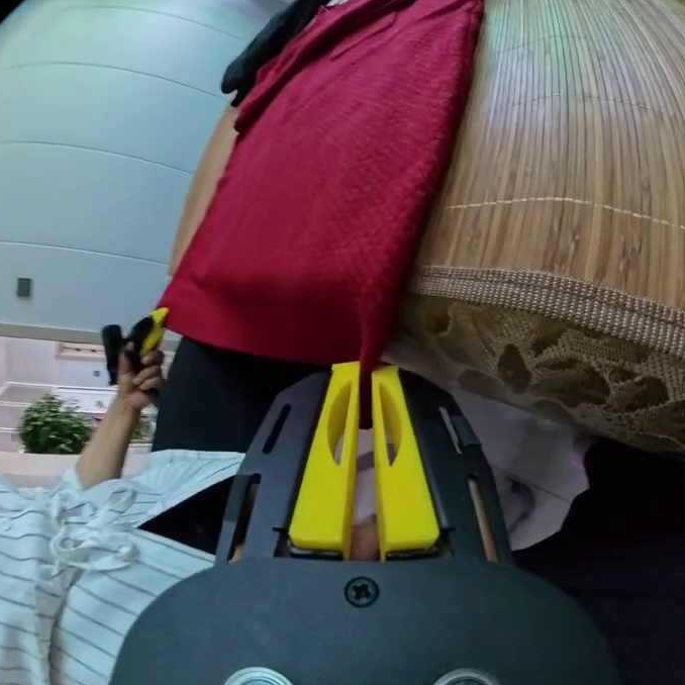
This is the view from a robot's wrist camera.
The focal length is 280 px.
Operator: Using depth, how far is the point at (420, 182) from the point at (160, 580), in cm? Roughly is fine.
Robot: 39
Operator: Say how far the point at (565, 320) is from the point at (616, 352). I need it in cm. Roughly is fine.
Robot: 3
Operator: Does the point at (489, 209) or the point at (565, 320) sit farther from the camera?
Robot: point at (489, 209)
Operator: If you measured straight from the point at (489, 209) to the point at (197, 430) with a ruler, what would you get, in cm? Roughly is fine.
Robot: 48
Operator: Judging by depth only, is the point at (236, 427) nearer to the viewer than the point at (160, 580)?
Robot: No
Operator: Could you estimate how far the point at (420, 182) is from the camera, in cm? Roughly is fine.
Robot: 16
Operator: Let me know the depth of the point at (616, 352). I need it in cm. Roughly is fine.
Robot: 9
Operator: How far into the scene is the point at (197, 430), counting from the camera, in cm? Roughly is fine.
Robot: 42
